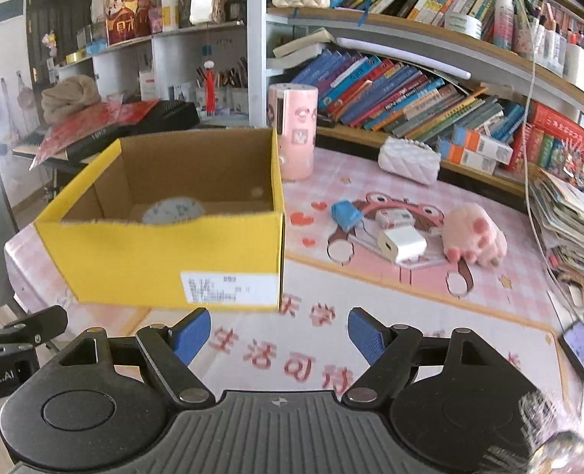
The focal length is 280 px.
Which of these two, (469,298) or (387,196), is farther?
(387,196)

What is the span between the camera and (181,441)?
3.9 cm

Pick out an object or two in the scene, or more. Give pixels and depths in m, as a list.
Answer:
- small white-red box [393,218]: 0.395 m
- white quilted pouch [409,160]: 0.500 m
- bookshelf [422,101]: 0.556 m
- pink cylinder holder [294,132]: 0.437 m
- blue plug [345,214]: 0.388 m
- white charger [403,245]: 0.331 m

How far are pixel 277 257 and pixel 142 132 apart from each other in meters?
0.611

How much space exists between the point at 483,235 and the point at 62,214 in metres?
0.492

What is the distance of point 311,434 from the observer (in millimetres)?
44

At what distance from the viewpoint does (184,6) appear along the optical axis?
61.7 centimetres

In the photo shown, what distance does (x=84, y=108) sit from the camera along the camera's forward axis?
820mm

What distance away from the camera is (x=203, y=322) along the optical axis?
119mm

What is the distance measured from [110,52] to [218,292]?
1207 mm

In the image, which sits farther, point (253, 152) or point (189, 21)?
point (189, 21)

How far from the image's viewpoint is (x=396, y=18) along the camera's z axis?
0.413 metres

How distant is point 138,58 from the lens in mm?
962

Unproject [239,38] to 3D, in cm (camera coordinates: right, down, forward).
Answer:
(-17.3, -69.1, 80.6)

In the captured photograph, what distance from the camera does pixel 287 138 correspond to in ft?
1.453

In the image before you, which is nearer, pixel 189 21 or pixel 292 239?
pixel 292 239

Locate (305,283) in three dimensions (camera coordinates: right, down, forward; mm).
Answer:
(15, 51, 310)

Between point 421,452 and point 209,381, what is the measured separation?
217mm
